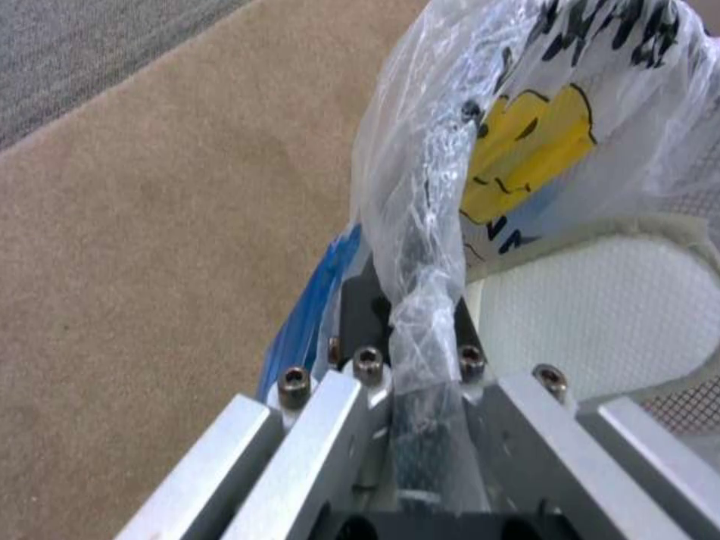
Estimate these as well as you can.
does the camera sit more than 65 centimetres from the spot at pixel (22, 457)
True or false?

false

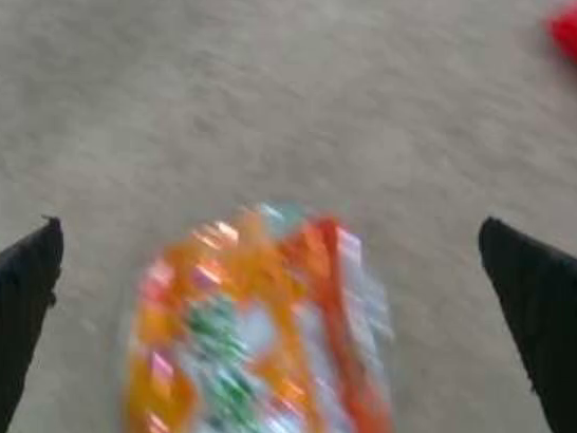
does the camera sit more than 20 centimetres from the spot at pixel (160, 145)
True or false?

true

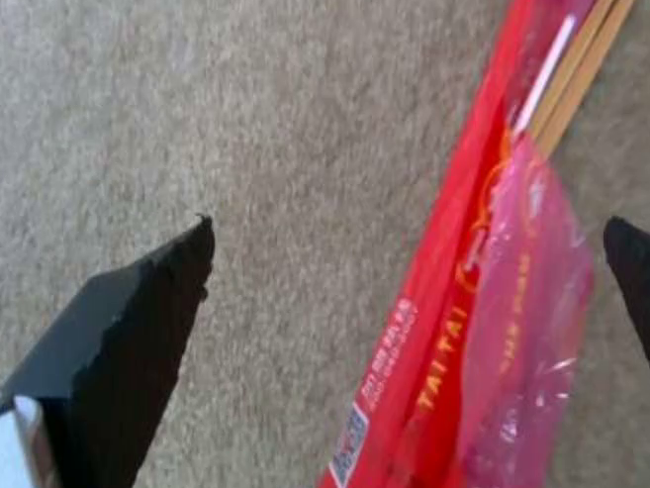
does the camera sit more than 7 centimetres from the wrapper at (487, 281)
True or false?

true

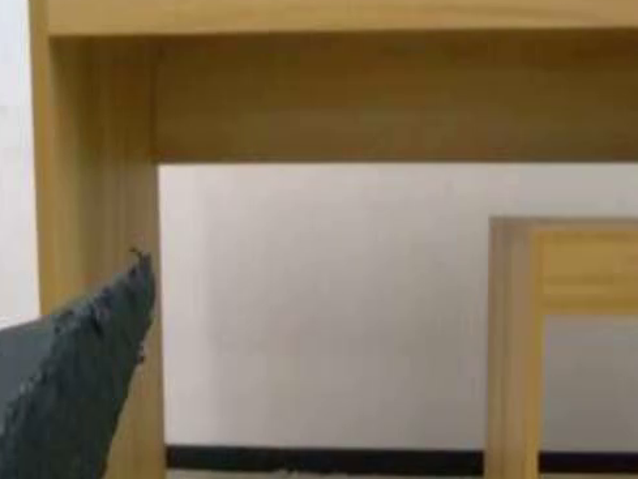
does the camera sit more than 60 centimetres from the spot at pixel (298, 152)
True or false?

true

